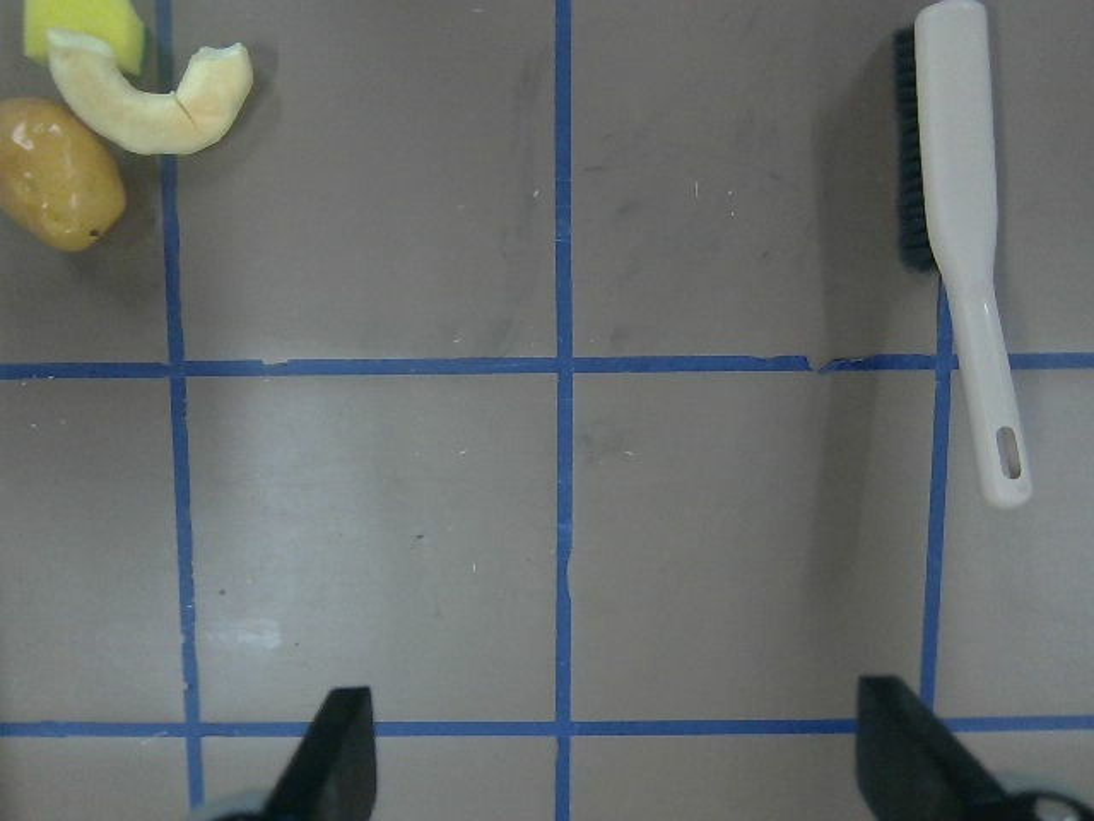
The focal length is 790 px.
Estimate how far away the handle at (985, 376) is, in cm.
42.5
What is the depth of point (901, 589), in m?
0.51
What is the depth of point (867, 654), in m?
0.52
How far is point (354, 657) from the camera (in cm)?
51.8
